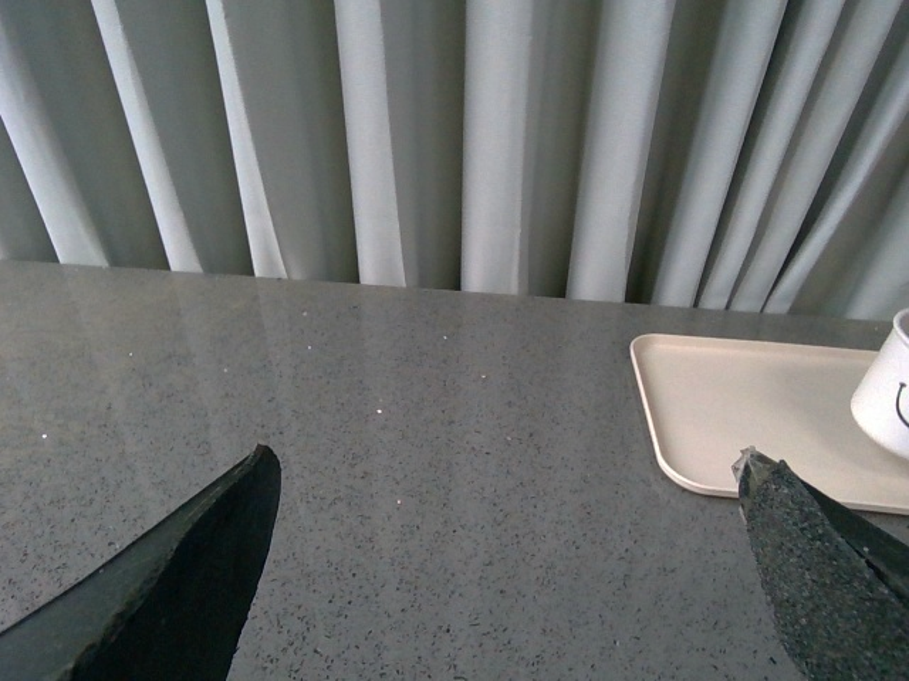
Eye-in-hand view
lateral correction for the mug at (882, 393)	right
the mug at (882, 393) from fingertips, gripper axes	30.6 cm to the right / 16.4 cm down / 26.2 cm forward
